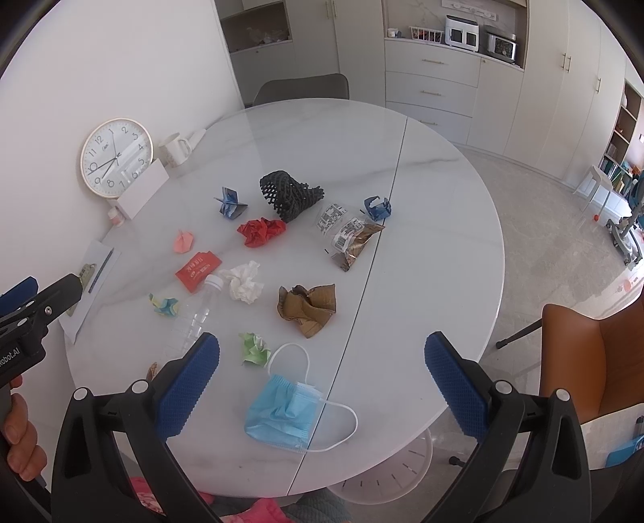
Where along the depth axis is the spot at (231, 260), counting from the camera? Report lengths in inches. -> 17.1 in
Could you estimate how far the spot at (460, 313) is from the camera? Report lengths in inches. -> 12.9 in
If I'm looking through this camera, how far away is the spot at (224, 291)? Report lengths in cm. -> 39.7 cm
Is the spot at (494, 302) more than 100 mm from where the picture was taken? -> yes
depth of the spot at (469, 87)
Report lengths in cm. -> 136.9 cm
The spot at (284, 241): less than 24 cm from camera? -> no
